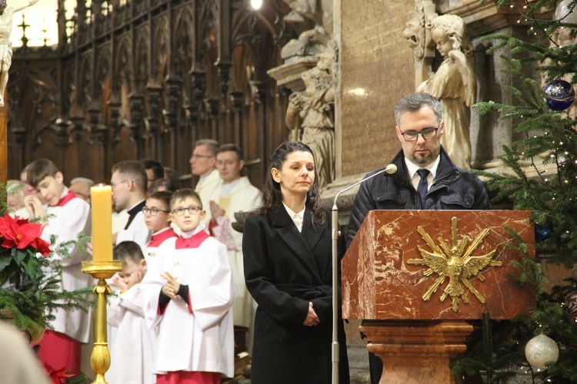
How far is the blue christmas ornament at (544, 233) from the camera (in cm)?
561.7
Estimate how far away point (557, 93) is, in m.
5.763
